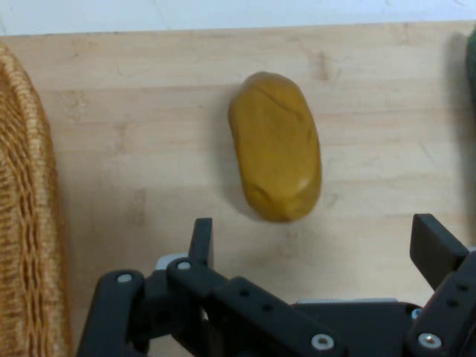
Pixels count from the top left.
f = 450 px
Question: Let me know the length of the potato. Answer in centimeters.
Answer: About 9.1cm.

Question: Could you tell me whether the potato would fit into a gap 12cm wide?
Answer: Yes.

